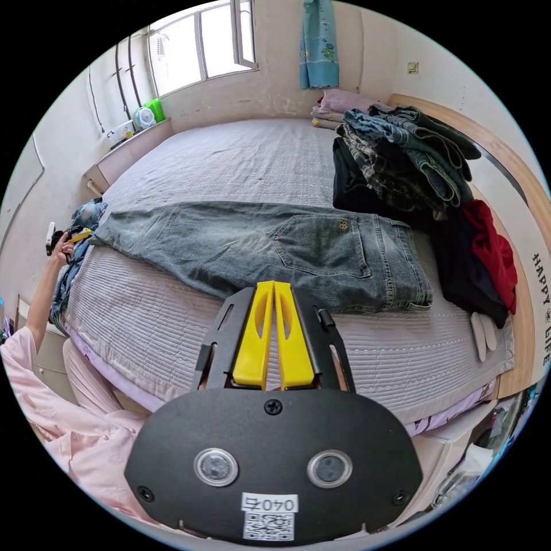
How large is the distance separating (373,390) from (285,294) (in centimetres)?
24.4

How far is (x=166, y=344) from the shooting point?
0.776 ft

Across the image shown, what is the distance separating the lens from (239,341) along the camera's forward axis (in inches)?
2.84

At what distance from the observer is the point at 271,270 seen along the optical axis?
0.28 metres

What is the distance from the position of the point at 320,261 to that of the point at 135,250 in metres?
0.48

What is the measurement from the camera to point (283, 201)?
413 mm

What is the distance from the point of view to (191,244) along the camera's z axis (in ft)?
1.08

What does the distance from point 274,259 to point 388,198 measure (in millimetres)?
330

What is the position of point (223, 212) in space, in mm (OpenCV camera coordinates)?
(-142, -184, 388)

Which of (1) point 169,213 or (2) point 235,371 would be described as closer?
(2) point 235,371

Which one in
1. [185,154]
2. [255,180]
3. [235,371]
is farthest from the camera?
[185,154]

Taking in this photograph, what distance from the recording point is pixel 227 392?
0.154 feet

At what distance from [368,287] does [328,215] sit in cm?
19.7

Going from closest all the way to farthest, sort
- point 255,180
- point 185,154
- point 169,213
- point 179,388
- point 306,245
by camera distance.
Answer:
1. point 179,388
2. point 306,245
3. point 169,213
4. point 255,180
5. point 185,154

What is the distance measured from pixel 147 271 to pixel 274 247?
1.003ft

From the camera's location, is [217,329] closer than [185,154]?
Yes

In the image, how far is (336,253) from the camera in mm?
298

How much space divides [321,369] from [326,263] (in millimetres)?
253

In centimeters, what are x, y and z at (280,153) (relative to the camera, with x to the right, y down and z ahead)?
(1.6, -58.0, 59.4)

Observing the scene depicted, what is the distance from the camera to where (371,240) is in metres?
0.29

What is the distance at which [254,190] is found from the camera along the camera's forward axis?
44.6 centimetres

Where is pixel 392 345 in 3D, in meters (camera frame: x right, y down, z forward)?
(0.205, 0.113, 0.230)

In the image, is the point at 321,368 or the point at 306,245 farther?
the point at 306,245
